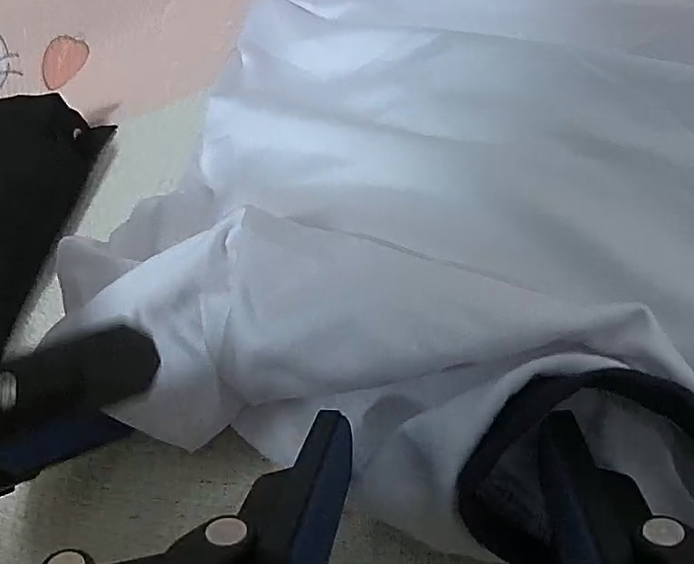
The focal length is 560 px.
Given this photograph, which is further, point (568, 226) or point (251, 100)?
point (251, 100)

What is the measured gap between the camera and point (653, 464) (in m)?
0.099

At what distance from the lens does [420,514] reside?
0.116 meters

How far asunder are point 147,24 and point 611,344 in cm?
52.4

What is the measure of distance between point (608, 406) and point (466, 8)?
0.213 metres

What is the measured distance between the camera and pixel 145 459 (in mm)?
181

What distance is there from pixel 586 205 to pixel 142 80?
36.9cm

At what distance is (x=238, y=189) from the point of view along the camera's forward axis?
0.224 meters

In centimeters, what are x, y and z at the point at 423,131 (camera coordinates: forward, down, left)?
(19.1, -5.3, -2.6)

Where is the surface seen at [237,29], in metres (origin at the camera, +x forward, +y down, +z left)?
(0.370, -0.179, 0.085)

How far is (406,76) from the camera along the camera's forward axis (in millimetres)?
213

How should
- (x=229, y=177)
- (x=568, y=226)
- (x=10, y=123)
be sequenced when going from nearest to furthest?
1. (x=568, y=226)
2. (x=229, y=177)
3. (x=10, y=123)

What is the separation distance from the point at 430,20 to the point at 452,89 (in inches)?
3.08

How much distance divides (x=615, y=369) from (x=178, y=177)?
240mm

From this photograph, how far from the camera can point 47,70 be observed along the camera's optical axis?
20.64 inches

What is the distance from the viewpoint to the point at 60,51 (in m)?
0.514

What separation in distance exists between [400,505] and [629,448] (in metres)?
0.052

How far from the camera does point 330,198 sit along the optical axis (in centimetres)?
19.2

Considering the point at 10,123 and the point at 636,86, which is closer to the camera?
the point at 636,86

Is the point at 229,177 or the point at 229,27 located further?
the point at 229,27

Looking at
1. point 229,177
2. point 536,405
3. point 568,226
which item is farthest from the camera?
point 229,177

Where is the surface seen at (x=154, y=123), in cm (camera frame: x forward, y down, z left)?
(34.0, -10.0, 12.8)

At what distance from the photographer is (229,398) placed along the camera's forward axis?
153mm
